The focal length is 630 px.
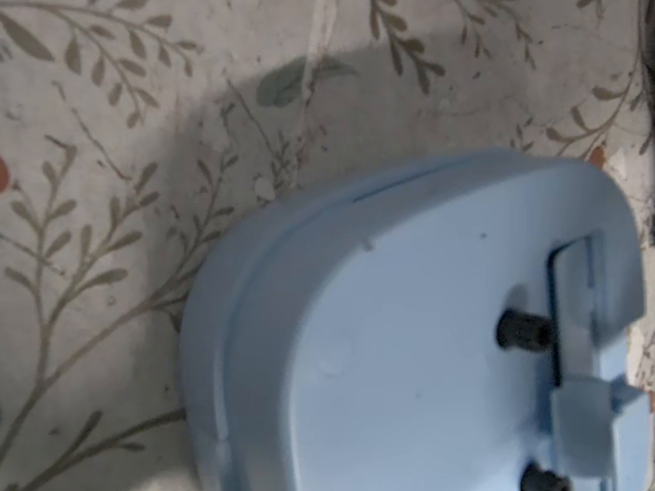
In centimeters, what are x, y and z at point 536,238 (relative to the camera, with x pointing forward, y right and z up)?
(11.0, 3.4, 0.1)

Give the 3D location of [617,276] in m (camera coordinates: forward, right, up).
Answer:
(0.123, 0.053, -0.006)

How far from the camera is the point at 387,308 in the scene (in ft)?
0.296

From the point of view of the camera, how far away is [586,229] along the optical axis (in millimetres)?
118

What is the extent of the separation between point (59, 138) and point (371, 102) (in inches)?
2.56

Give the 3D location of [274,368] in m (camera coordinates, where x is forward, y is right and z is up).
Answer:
(0.082, -0.007, -0.016)

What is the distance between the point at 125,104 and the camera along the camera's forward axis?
10.6 centimetres

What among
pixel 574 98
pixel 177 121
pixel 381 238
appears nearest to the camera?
pixel 381 238

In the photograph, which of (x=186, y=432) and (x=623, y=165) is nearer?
(x=186, y=432)

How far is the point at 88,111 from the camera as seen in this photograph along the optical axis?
10.2 centimetres

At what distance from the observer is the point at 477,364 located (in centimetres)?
10.4

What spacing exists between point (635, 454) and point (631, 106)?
0.100 meters

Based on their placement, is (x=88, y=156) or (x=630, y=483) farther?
(x=630, y=483)

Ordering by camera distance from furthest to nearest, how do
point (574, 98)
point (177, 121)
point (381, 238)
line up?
point (574, 98), point (177, 121), point (381, 238)

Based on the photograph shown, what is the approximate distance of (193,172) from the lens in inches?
4.49

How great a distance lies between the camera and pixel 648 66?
0.635ft

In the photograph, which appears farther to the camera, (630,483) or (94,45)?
(630,483)

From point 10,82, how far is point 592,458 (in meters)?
0.118

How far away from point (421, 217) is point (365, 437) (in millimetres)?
31

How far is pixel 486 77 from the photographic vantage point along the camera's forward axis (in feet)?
0.511

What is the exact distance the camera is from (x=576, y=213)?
116mm

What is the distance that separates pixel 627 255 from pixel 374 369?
0.208 feet
